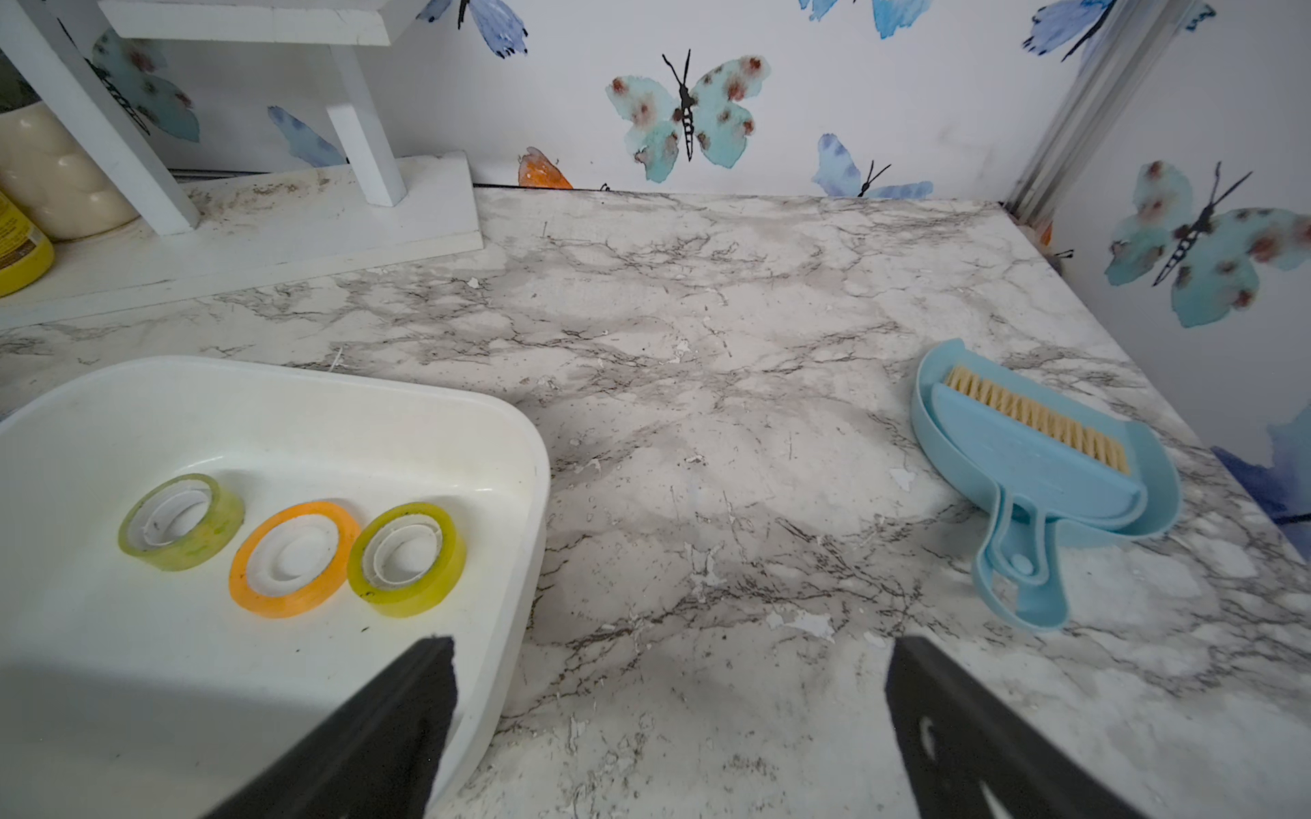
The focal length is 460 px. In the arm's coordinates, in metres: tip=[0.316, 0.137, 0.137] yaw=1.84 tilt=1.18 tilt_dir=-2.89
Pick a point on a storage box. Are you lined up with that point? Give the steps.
Storage box: at (534, 454)
Spot straight below the gripper: (651, 751)
Error right in the picture ≈ -0.054 m
Error up in the picture ≈ 0.092 m
Picture right, in the arm's axes = (cos(yaw), sin(yaw)) = (cos(1.84), sin(1.84)) = (-0.266, 0.964)
Picture up, in the arm's axes = (-sin(yaw), cos(yaw)) = (-0.964, -0.266)
Move = error right × picture right + error up × picture up = -0.054 × (-0.266, 0.964) + 0.092 × (-0.964, -0.266) = (-0.074, -0.077) m
New position = tip + move = (0.316, 0.137) + (-0.074, -0.077) = (0.242, 0.060) m
Distance to move = √((-0.074)² + (-0.077)²) = 0.107 m
Lined up (within 0.02 m)? 0.107 ≥ 0.02, so no
